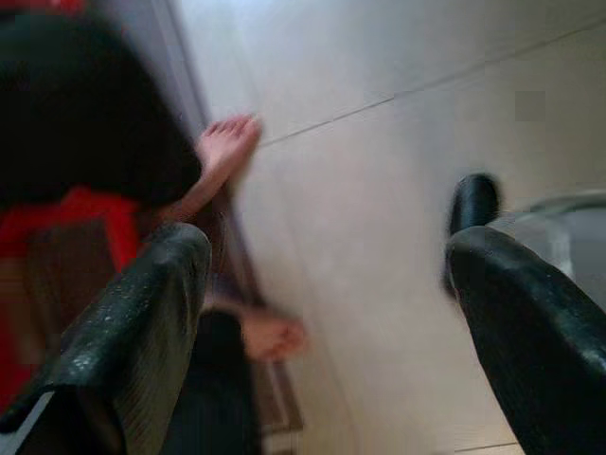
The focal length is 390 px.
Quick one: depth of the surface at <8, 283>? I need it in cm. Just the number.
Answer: 75.7
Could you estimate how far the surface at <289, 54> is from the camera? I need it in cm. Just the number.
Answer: 63.9
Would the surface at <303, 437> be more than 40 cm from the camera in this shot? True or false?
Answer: True
